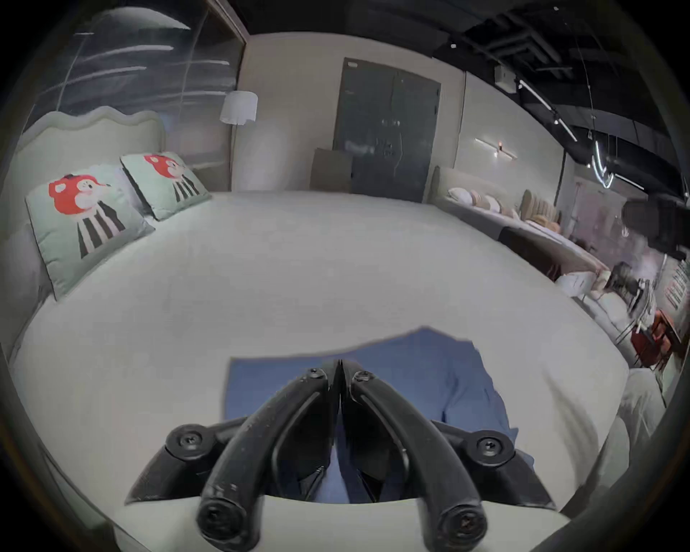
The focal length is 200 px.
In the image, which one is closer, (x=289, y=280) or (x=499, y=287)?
(x=289, y=280)

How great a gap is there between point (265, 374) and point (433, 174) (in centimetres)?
332.8

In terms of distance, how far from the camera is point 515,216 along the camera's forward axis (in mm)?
2521

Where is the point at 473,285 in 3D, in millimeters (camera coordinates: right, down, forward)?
(277, 22, 386)

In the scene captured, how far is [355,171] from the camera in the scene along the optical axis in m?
2.577

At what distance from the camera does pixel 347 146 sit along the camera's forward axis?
2.374m

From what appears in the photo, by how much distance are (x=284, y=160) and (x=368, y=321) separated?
2698 mm

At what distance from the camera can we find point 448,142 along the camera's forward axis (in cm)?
244.3

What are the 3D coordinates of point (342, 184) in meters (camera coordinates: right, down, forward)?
(-0.027, -0.850, 1.781)

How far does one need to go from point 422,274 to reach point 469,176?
126.06 inches

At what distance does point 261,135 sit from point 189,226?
2.333 m

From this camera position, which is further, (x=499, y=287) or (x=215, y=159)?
(x=215, y=159)

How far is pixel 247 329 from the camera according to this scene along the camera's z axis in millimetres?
226

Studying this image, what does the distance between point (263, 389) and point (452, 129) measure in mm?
3631

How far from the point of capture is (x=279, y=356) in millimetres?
199

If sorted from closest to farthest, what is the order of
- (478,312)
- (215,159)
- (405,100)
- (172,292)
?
(172,292) < (478,312) < (215,159) < (405,100)

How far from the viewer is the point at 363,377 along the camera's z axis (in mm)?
84

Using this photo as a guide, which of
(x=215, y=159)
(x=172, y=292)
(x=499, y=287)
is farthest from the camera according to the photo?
(x=215, y=159)

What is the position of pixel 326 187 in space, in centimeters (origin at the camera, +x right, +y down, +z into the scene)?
(-17.7, -81.6, 178.4)

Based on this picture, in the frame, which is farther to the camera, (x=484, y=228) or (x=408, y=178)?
(x=408, y=178)

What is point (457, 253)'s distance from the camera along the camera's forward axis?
0.548 m

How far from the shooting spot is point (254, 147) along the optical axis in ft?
6.999

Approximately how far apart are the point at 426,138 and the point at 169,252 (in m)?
3.249
